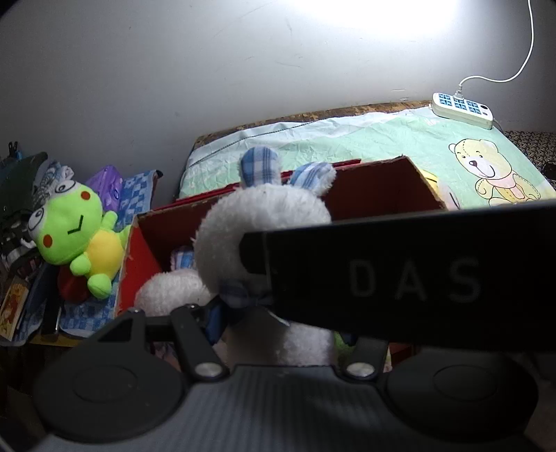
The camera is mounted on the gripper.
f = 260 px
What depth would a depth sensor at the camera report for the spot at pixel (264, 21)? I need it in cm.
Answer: 40.3 cm.
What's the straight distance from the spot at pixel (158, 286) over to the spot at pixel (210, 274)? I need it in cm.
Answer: 8.9 cm.
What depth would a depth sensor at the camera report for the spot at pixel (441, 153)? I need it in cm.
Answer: 42.6 cm.
